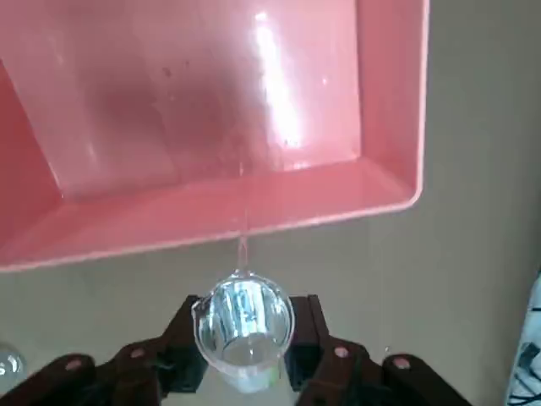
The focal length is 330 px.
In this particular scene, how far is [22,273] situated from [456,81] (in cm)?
48.9

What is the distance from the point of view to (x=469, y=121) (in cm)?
32.5

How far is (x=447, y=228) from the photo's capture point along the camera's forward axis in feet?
1.227

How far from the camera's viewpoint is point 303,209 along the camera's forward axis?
0.255 meters

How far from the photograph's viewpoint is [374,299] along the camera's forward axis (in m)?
0.408

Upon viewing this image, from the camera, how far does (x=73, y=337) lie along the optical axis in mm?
395

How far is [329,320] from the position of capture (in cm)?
41.5

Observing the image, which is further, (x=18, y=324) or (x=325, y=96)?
(x=18, y=324)

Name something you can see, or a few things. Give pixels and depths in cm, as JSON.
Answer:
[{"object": "waste liquid container", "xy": [212, 211], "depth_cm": 27.5}]

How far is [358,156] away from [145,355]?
10.86 inches

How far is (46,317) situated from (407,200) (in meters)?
0.413

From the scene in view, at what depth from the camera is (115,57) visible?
276 mm

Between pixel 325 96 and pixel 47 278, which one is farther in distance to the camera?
pixel 47 278

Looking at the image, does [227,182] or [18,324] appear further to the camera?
[18,324]

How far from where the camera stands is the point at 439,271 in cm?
39.8

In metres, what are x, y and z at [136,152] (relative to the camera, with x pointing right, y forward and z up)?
(-0.129, 0.309, 0.051)

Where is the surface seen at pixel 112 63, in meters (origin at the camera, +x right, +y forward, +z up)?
(-0.138, 0.277, 0.123)

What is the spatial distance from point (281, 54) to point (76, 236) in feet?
0.758
